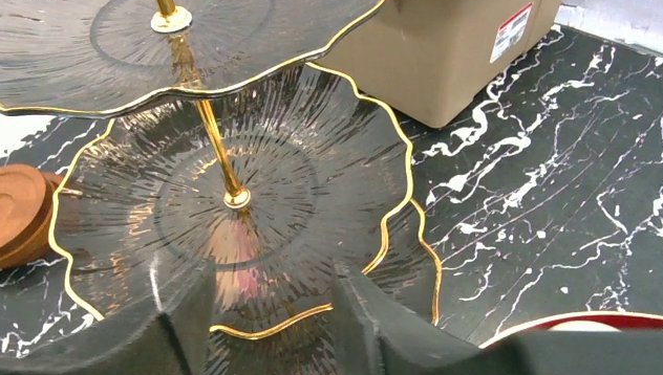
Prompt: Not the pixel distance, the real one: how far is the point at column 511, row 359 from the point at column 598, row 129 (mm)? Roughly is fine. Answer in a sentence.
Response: In the real scene, the point at column 511, row 359 and the point at column 598, row 129 are separated by 469 mm, point to point.

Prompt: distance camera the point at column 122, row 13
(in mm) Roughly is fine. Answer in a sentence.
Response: As far as I can tell, the point at column 122, row 13 is 182 mm from the camera.

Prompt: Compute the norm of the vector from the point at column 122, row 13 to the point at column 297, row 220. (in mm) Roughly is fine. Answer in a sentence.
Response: Taking depth into account, the point at column 122, row 13 and the point at column 297, row 220 are 133 mm apart.

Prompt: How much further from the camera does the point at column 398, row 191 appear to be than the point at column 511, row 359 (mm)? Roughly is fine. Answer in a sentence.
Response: Taking the point at column 511, row 359 as the reference, the point at column 398, row 191 is farther away by 202 mm.

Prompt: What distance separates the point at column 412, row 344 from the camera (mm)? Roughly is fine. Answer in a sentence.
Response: In this image, the depth of the point at column 412, row 344 is roughly 75 mm.

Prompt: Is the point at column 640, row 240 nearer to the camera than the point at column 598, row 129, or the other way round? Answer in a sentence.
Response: Between the point at column 598, row 129 and the point at column 640, row 240, the one closer to the camera is the point at column 640, row 240.

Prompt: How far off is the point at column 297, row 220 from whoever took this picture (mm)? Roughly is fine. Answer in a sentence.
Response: Seen from the camera, the point at column 297, row 220 lies at a depth of 255 mm.

